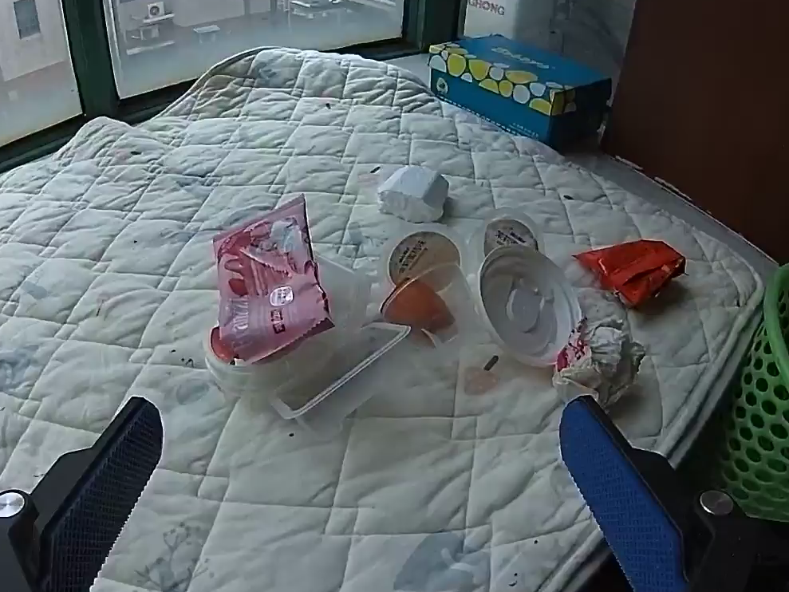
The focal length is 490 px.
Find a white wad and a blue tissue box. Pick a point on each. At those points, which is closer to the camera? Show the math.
White wad: at (414, 194), depth ~ 43.8 cm
Blue tissue box: at (518, 84), depth ~ 56.4 cm
Compare the depths: 43.8 < 56.4
Answer: white wad
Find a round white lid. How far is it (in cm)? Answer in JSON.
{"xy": [526, 308], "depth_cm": 34.8}
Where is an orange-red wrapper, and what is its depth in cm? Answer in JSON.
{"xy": [633, 268], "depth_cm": 36.8}
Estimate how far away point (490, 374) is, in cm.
32.3
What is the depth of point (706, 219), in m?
0.486
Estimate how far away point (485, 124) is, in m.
0.620
